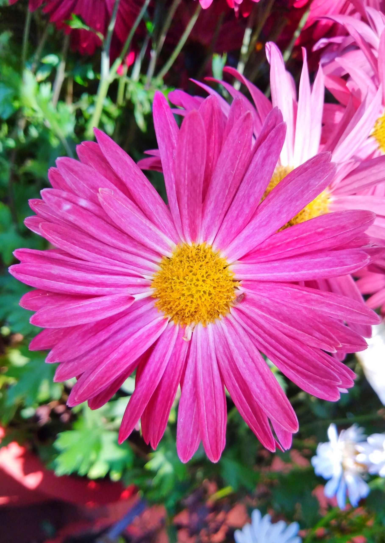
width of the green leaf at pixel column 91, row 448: 2.5cm
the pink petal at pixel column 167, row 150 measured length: 2.7cm
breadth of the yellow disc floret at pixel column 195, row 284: 1.8cm
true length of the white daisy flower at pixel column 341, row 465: 2.5cm
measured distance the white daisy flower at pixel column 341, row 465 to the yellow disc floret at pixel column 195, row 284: 8.5cm
